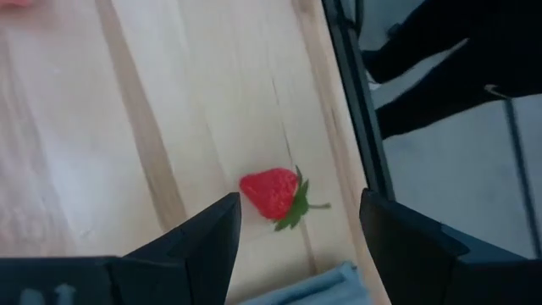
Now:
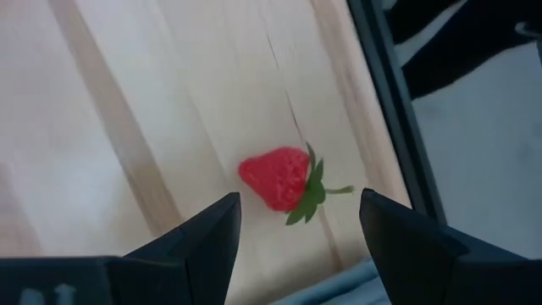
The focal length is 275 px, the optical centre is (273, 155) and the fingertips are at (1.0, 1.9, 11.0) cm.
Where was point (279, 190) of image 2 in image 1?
[273, 201]
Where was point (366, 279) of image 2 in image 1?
[334, 282]
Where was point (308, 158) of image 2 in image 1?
[296, 178]
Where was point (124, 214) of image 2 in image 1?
[141, 214]
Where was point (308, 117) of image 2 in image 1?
[299, 146]
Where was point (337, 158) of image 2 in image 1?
[320, 181]
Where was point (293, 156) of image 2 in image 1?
[285, 175]
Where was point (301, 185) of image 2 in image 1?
[290, 199]
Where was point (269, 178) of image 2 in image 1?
[265, 191]
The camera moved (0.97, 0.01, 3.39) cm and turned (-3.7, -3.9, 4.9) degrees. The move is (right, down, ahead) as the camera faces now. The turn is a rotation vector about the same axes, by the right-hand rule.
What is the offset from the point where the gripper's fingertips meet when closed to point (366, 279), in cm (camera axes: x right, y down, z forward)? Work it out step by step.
In image 1: (334, 282)
Lens distortion: small
Corrected for the turn = (334, 282) rotated by (3.7, 3.9, -4.9) degrees = (362, 257)
Disparity in y = 257 - 279 = -22 px
Pixels from centre = 257 - 155 = 102 px
Depth = (focal length * move down - pixels from centre * move ahead) / disparity = (275 * 0.01 - 102 * 3.39) / (-22) = (2.75 - 345.78) / (-22) = -343.03 / (-22) = 15.6 cm
Right of the camera = (x - centre x) * depth / focal length = (366 - 273) * 15.6 / 275 = 5.3 cm
Down from the camera = (y - centre y) * depth / focal length = (279 - 155) * 15.6 / 275 = 7.0 cm
From the fingertips = (right, down, depth) - fingertips = (5.3, 7.0, 15.6) - (1.0, 1.9, 11.0) = (4.3, 5.1, 4.6) cm
Would closing now pinch that exact spot? no
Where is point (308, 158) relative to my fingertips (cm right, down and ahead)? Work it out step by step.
In image 1: (296, 178)
Lens distortion: small
Corrected for the turn = (296, 178) rotated by (3.7, 3.9, -4.9) degrees = (316, 157)
Disparity in x = 316 - 308 = 8 px, too small to triangulate
Depth ≈ 14.4 cm
Right of the camera = (x - centre x) * depth / focal length = (308 - 273) * 14.4 / 275 = 1.8 cm
Down from the camera = (y - centre y) * depth / focal length = (158 - 155) * 14.4 / 275 = 0.2 cm
From the fingertips = (right, down, depth) - fingertips = (1.8, 0.2, 14.4) - (1.0, 1.9, 11.0) = (0.8, -1.7, 3.4) cm
Would closing now pinch that exact spot? no
